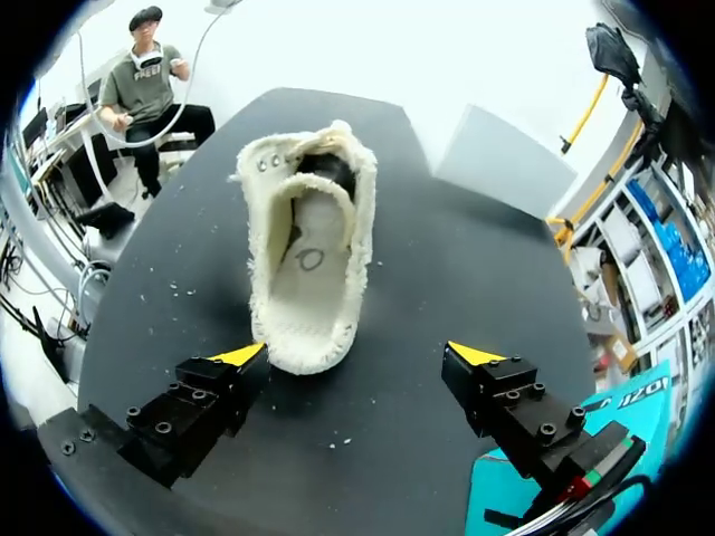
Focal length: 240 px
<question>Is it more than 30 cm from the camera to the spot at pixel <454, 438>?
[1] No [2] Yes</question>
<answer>[1] No</answer>
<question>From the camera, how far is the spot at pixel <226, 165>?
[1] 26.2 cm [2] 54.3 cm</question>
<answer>[1] 26.2 cm</answer>
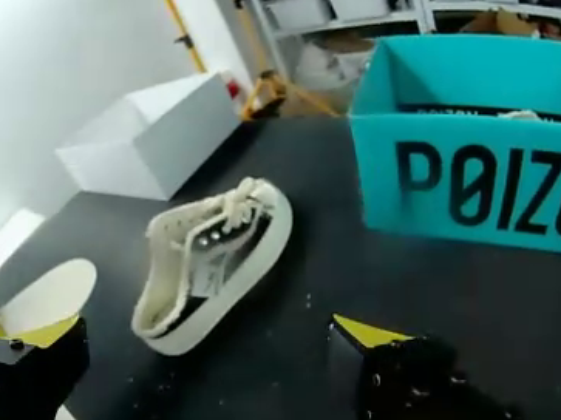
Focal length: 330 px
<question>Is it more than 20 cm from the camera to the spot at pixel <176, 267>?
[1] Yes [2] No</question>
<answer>[1] Yes</answer>
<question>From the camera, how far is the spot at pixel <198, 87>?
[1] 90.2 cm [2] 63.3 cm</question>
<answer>[2] 63.3 cm</answer>
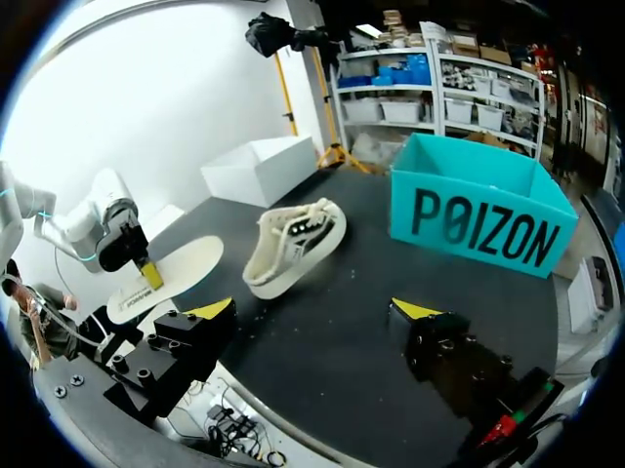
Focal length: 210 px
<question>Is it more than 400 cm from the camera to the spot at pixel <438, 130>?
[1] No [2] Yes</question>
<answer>[1] No</answer>
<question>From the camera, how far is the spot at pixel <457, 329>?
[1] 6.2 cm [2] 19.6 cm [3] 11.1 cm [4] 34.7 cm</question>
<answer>[1] 6.2 cm</answer>
